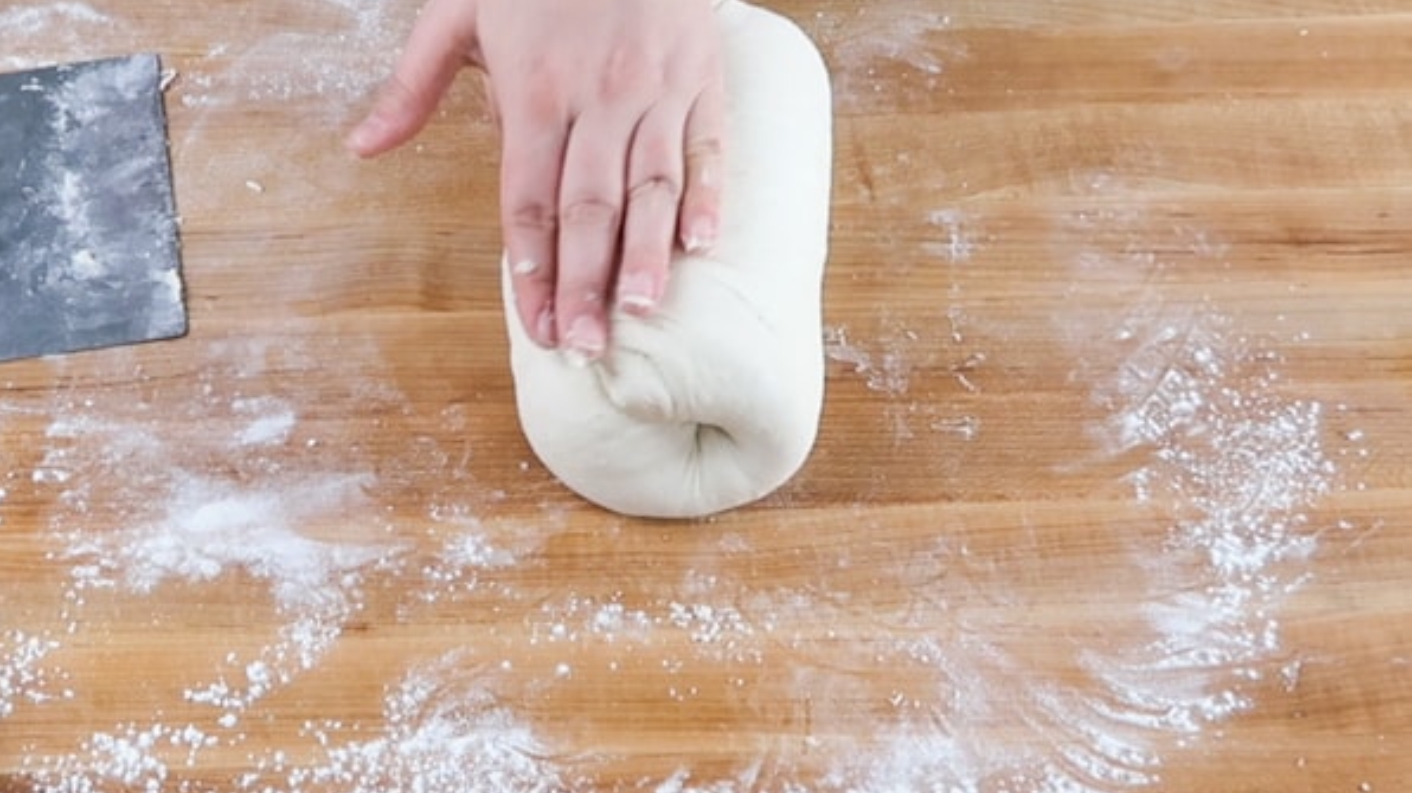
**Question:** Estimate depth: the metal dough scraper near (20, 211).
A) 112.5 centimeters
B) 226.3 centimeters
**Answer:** A)

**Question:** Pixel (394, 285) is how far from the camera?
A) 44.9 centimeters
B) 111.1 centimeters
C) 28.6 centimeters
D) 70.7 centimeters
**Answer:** B)

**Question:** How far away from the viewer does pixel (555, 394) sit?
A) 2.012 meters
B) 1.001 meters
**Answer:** B)

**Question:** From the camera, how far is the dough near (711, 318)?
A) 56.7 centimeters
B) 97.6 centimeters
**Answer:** B)

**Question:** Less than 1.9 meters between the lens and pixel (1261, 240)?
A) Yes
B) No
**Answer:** A)

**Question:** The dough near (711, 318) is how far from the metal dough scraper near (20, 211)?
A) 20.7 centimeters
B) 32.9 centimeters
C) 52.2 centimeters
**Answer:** B)

